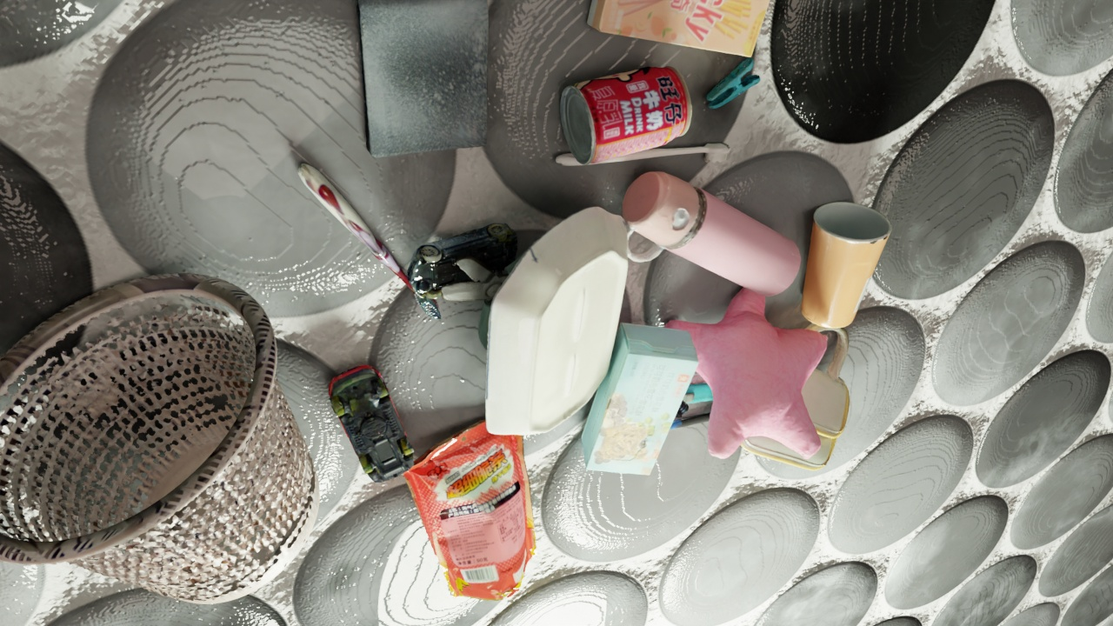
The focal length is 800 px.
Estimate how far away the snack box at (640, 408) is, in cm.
83.0
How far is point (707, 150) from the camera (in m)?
0.720
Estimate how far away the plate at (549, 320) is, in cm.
72.5
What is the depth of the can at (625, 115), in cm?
66.7
